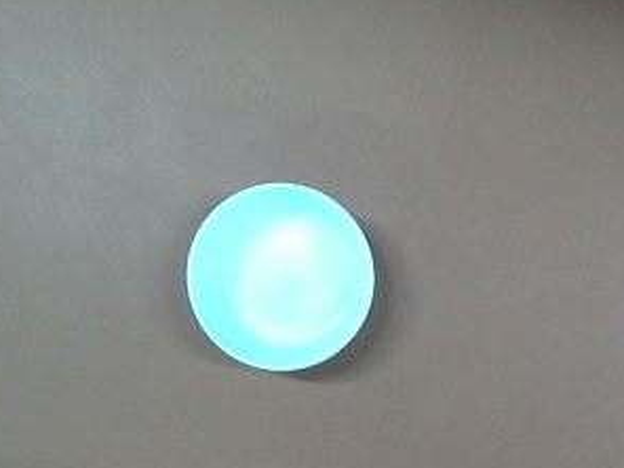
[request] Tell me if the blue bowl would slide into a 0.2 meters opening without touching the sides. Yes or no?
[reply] yes
